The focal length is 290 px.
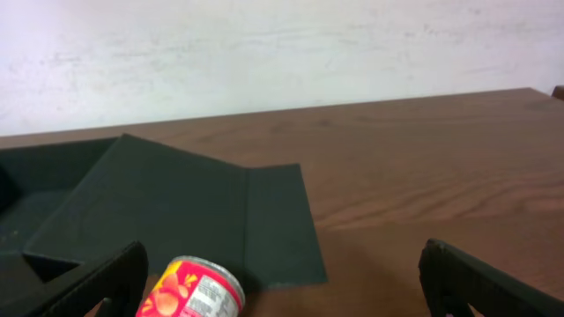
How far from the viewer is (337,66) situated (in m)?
0.579

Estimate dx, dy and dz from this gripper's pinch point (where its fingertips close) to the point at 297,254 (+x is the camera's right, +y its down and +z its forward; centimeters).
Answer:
(1.9, 6.5, 19.8)

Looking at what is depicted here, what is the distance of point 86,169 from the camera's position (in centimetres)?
40.5

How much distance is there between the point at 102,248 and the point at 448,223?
34.4 centimetres

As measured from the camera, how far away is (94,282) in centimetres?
6.9

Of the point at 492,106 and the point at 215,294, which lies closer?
the point at 215,294

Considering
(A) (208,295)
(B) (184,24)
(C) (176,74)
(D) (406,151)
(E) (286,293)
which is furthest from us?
(C) (176,74)

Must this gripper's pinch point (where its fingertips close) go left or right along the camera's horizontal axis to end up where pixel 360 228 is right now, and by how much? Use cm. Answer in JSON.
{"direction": "right", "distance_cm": 9.0}

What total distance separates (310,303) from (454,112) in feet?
1.546

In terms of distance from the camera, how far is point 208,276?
0.202 m

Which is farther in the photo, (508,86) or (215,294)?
(508,86)

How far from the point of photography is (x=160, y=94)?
23.44 inches

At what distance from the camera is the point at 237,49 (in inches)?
21.80

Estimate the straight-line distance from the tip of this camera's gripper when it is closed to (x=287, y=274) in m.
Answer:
0.196

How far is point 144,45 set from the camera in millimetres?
543

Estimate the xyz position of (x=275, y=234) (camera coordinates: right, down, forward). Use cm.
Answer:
(-0.4, 8.6, 31.8)

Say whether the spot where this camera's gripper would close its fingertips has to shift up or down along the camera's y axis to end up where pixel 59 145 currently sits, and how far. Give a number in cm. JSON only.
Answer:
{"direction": "up", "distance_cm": 5.1}

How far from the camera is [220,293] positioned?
196 millimetres

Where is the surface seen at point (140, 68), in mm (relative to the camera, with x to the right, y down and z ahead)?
(-276, -178, 566)

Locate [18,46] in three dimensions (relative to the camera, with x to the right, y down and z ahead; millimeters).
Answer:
(-495, -211, 539)

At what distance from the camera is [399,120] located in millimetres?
528

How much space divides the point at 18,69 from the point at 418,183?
0.750m

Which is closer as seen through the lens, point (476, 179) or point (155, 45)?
point (476, 179)

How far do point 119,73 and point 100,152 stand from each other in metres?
0.249

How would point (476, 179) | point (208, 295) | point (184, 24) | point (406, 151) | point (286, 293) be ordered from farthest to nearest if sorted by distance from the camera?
point (184, 24) → point (406, 151) → point (476, 179) → point (286, 293) → point (208, 295)

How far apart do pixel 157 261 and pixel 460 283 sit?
9.60 inches

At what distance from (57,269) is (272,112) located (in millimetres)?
451
